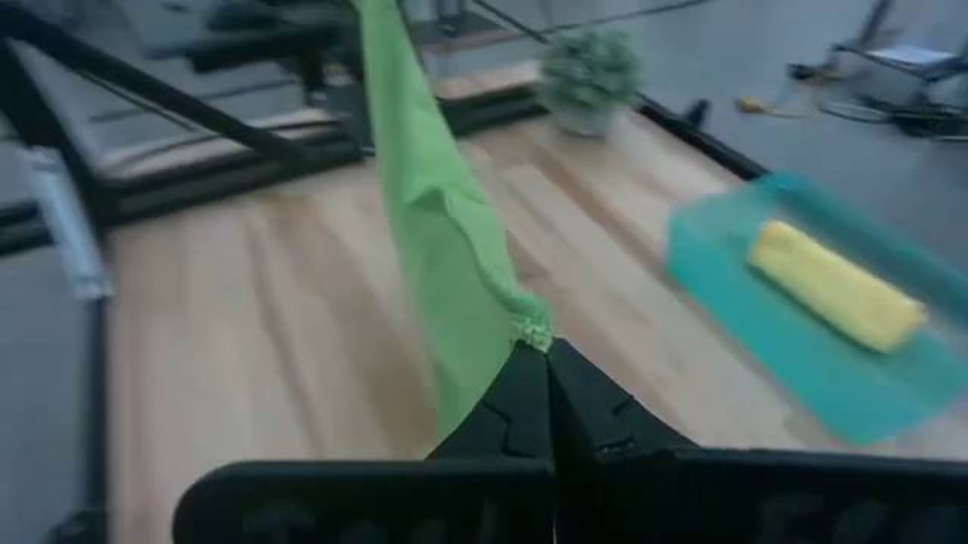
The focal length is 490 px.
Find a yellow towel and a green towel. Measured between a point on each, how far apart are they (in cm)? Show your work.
Yellow towel: pixel (874, 315), depth ≈ 43.7 cm
Green towel: pixel (425, 203), depth ≈ 16.9 cm
Difference across the image ≈ 37.6 cm
Depth difference = 43.7 - 16.9 = 26.8 cm
Straight-line distance = √(difference across the image² + depth difference²) = √(37.6² + 26.8²) = 46.2 cm
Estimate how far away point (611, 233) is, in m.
0.56
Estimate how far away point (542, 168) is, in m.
0.65
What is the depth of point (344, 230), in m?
0.56
